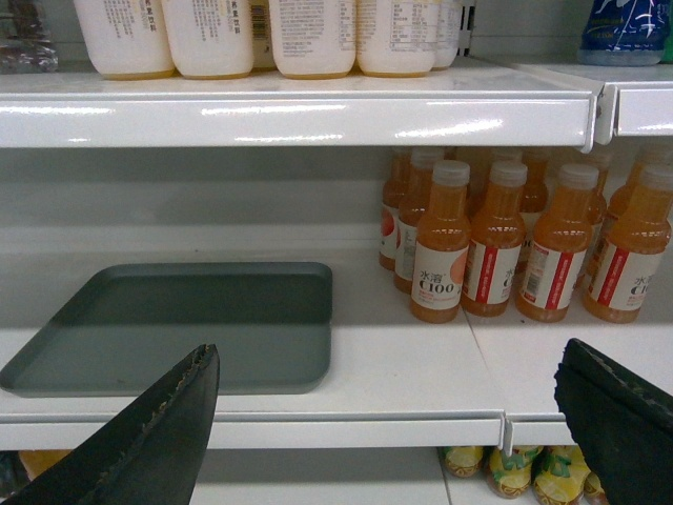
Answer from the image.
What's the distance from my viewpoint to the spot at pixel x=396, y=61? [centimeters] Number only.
30.8
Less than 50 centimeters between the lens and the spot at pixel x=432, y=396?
Yes.
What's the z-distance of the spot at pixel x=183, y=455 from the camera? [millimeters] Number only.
84
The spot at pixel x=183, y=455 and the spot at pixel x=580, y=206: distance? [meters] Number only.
0.499
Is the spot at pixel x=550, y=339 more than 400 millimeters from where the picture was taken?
Yes.
